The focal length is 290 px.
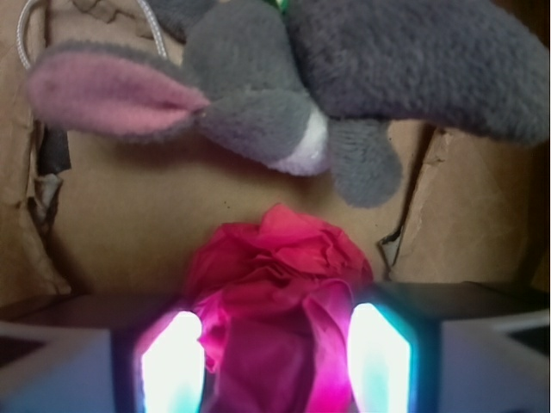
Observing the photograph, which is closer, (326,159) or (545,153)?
(326,159)

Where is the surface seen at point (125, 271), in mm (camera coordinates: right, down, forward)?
(-37, 16, 75)

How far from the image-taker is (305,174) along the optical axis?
0.063 metres

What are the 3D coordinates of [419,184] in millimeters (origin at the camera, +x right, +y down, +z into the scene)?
(49, -8, 86)

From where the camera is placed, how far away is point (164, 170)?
7.3 centimetres

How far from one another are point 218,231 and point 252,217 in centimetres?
1.1

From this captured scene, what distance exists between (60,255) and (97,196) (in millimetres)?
19

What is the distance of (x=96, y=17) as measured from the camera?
2.51 inches

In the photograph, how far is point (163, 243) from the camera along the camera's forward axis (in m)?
0.076

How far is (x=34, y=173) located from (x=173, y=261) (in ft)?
0.130

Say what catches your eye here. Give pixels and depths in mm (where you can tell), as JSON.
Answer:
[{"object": "brown paper liner", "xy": [129, 207], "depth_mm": 73}, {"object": "red paper", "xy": [275, 283]}, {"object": "grey plush mouse", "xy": [344, 77], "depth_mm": 44}]

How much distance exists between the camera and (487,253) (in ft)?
0.322

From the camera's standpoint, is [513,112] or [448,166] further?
[448,166]

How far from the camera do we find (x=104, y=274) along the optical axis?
74mm

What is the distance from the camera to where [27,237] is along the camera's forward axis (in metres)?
0.062

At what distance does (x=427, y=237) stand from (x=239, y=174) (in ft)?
0.216

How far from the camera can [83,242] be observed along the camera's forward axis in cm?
7.2
